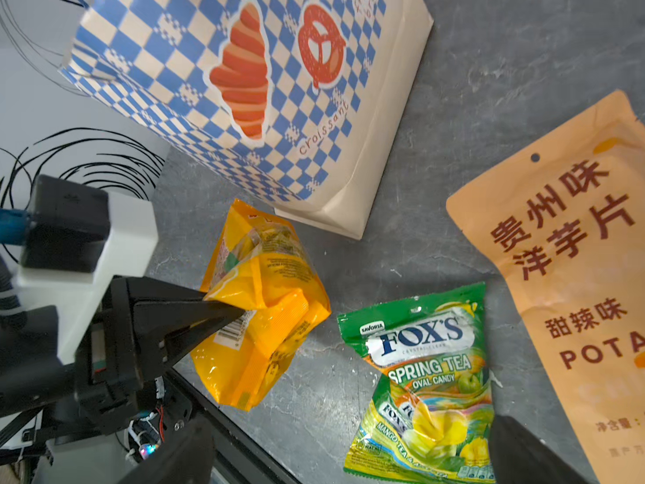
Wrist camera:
A tool is carried from the glossy green packet @ 422,436 straight over to the puffy yellow-orange packet @ 260,276. Does it head left or right in the picture?
Options: right | left
left

From the camera's view, a person staring at the glossy green packet @ 422,436 hears 'look at the puffy yellow-orange packet @ 260,276'. Which way do they turn, right or left?
Options: left | right
left

